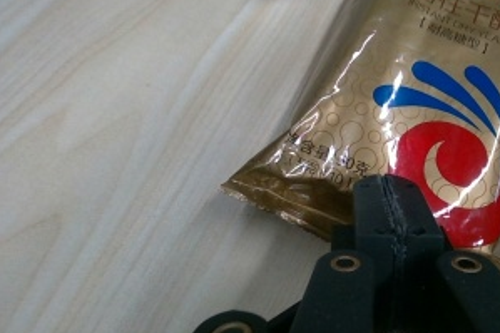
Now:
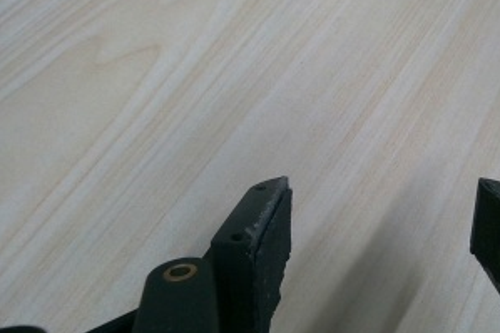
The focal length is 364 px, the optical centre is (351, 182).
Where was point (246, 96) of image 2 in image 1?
[184, 265]
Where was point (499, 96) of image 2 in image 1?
hidden
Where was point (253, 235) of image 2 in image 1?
on the gripper
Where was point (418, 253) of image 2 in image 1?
out of view
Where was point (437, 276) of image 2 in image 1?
out of view
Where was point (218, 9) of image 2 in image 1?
[140, 144]
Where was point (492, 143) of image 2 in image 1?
hidden
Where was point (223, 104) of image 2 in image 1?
[154, 282]
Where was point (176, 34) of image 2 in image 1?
[87, 187]
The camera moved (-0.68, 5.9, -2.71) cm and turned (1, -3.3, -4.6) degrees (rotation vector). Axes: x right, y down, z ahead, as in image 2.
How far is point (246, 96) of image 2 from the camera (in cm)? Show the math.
In image 1: (184, 265)
Lens distortion: small
Corrected for the turn = (184, 265) rotated by (-1, 3.3, 4.6) degrees = (202, 257)
Parallax in y = 257 - 96 = 161 px
Pixels from centre = 257 - 182 = 75 px
Depth = (focal length × move down - pixels from centre × move ahead) / parallax = (364 × 5.9 - 75 × (-2.71)) / 161 = (2147.6 - (-203.25)) / 161 = 2350.85 / 161 = 14.6 cm
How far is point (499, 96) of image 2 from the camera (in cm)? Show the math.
In image 1: hidden, so can't triangulate
Depth ≈ 15.8 cm
